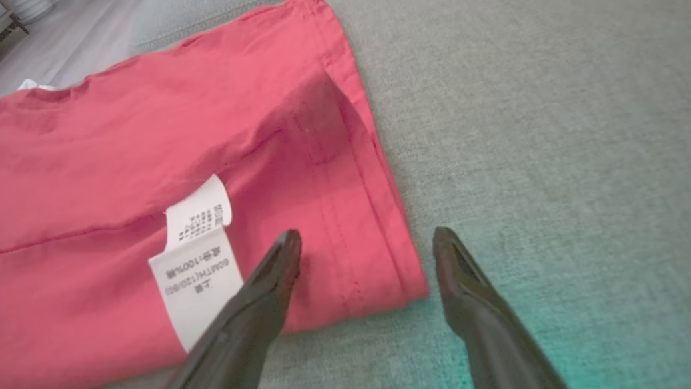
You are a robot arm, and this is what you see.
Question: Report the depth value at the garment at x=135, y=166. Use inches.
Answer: Its depth is about 6.7 in.

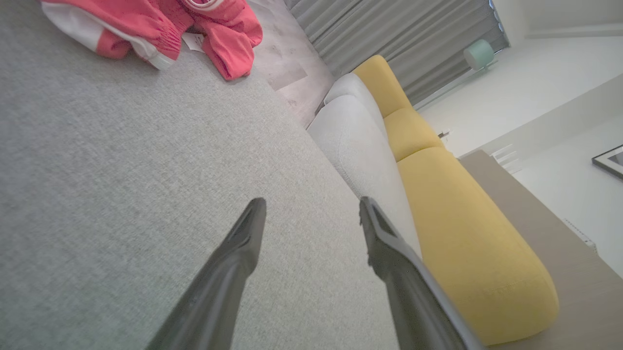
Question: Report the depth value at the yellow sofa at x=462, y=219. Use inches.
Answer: Its depth is about 37.6 in.

